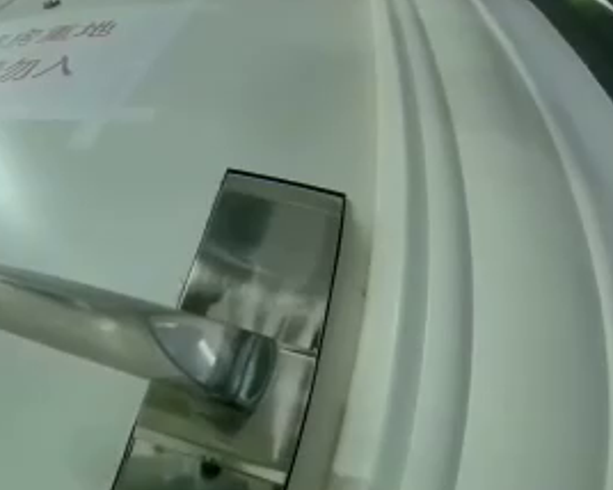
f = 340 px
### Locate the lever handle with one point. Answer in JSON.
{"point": [67, 312]}

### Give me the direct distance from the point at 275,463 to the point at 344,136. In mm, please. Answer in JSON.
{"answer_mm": 210}

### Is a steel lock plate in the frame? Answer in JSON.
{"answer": true}

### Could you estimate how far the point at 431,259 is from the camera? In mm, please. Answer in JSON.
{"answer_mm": 161}

